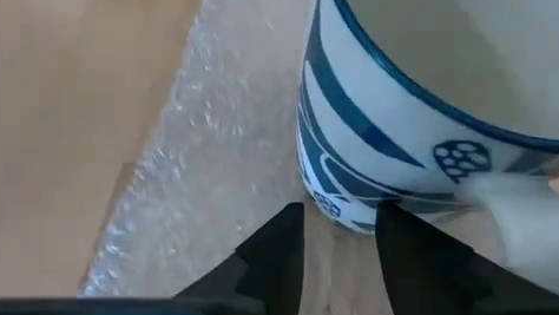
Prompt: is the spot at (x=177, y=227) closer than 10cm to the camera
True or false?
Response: false

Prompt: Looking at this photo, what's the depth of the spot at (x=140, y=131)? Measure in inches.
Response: about 7.5in

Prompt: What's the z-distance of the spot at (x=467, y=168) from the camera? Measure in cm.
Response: about 7.5cm

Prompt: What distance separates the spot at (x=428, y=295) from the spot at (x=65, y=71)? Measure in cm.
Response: about 20.1cm

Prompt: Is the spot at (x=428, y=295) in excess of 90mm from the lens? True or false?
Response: false

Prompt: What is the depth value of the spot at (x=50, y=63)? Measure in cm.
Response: about 20.2cm

